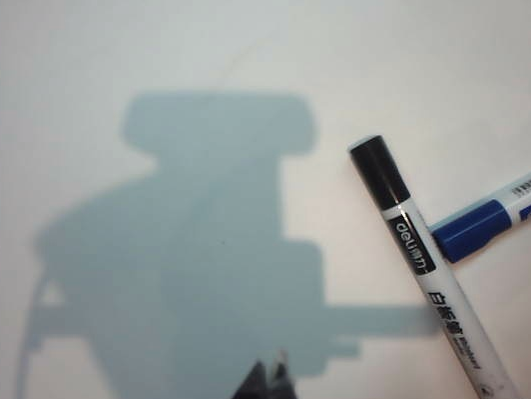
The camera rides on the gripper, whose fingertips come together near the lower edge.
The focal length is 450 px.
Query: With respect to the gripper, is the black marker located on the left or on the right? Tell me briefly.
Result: Right, as far as I can tell.
